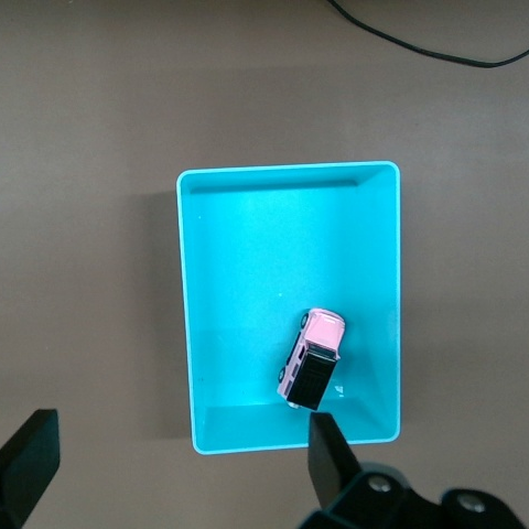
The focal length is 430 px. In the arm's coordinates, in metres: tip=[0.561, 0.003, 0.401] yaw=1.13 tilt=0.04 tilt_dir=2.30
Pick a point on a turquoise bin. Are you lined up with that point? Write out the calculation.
Turquoise bin: pixel (281, 241)
Spot straight below the gripper: (200, 288)
Offset right in the picture ≈ 0.105 m
Offset up in the picture ≈ 0.058 m
Picture right, in the arm's axes = (cos(yaw), sin(yaw)) = (cos(1.13), sin(1.13)) = (0.427, 0.904)
Picture up, in the arm's axes = (-sin(yaw), cos(yaw)) = (-0.904, 0.427)
Move = offset right · picture right + offset up · picture up = 0.105 · (0.427, 0.904) + 0.058 · (-0.904, 0.427) = (-0.008, 0.120) m
Target = tip + move = (0.561, 0.003) + (-0.008, 0.120) = (0.553, 0.123) m
Distance to move = √((-0.008)² + 0.120²) = 0.120 m
Lined up (within 0.02 m)? 0.120 ≥ 0.02, so no
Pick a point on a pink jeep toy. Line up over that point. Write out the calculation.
Pink jeep toy: pixel (305, 375)
Spot straight below the gripper: (200, 288)
Offset right in the picture ≈ 0.126 m
Offset up in the picture ≈ -0.101 m
Picture right, in the arm's axes = (cos(yaw), sin(yaw)) = (cos(1.13), sin(1.13)) = (0.427, 0.904)
Picture up, in the arm's axes = (-sin(yaw), cos(yaw)) = (-0.904, 0.427)
Move = offset right · picture right + offset up · picture up = 0.126 · (0.427, 0.904) + (-0.101) · (-0.904, 0.427) = (0.145, 0.071) m
Target = tip + move = (0.561, 0.003) + (0.145, 0.071) = (0.706, 0.074) m
Distance to move = √(0.145² + 0.071²) = 0.161 m
Lined up before the move (within 0.02 m)? 0.161 ≥ 0.02, so no
